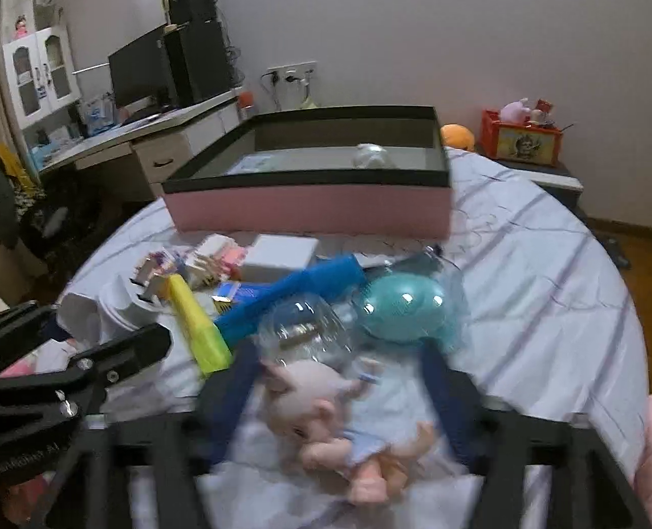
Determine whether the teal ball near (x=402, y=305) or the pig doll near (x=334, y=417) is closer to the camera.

the pig doll

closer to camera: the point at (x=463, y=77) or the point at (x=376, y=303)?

the point at (x=376, y=303)

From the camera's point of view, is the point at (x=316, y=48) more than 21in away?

yes

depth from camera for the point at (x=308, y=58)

approximately 46.5in

